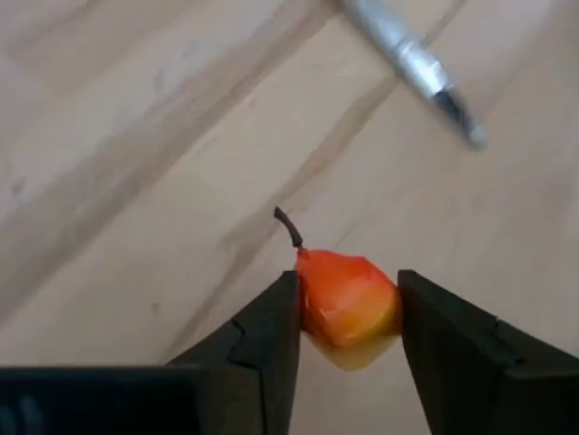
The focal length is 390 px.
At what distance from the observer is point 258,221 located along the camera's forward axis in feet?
0.507

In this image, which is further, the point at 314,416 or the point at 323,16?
the point at 323,16

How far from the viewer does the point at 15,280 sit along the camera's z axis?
0.424ft

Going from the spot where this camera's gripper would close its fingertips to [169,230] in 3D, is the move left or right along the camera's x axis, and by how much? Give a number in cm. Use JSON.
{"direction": "left", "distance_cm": 6.0}

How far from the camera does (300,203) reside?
161 millimetres

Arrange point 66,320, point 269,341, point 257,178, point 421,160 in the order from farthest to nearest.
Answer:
point 421,160, point 257,178, point 66,320, point 269,341

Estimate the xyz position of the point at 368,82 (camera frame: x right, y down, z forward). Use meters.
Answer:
(0.039, -0.067, 0.190)

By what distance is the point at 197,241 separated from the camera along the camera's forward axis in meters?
0.147

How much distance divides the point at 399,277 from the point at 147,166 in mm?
104

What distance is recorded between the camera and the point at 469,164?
0.623ft

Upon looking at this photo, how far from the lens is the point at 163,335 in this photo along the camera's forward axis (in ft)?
0.442

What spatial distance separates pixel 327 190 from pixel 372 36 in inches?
3.65

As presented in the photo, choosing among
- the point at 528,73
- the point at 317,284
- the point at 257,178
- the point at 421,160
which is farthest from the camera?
the point at 528,73

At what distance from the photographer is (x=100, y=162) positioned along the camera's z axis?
0.147m

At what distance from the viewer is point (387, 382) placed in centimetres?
14.8

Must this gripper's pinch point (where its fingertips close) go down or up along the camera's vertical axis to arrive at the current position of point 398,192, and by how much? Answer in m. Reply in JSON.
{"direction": "up", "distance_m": 0.030}

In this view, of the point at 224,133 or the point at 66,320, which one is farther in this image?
the point at 224,133

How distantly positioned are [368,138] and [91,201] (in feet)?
0.390

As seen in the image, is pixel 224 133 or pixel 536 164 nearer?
pixel 224 133

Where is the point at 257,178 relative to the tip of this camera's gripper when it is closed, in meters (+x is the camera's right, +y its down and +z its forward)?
(-0.029, -0.035, 0.052)

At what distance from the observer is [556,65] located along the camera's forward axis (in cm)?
23.1

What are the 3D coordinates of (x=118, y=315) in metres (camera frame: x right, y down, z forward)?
(-0.058, 0.033, 0.134)

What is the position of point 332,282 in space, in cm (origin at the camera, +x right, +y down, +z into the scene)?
(1.1, 1.6, 9.7)

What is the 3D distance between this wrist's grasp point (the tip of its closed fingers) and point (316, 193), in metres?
0.063

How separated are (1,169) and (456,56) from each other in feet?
0.721

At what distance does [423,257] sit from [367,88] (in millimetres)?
86

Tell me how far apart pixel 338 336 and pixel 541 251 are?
0.486ft
